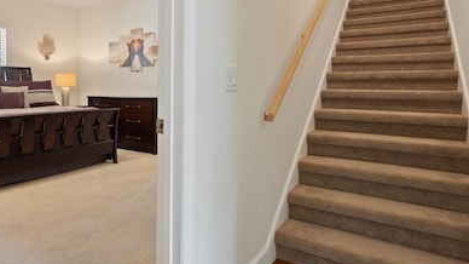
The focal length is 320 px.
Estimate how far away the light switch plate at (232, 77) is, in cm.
144.9
